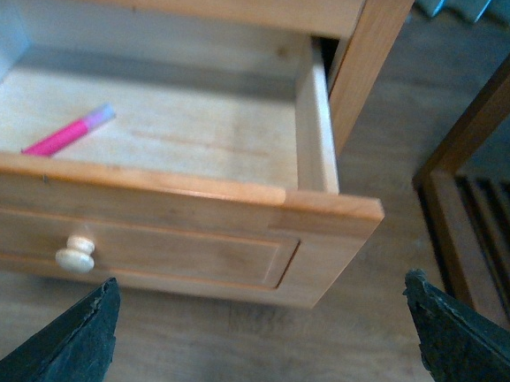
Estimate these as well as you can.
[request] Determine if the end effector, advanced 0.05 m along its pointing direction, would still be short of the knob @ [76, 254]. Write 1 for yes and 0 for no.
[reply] 1
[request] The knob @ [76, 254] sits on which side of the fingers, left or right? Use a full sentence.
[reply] Relative to the end effector, the knob @ [76, 254] falls on the left.
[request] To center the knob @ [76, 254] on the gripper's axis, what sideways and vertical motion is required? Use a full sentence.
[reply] To center the knob @ [76, 254] on the tool axis, the gripper moves 0.108 m to the left and 0.070 m down.
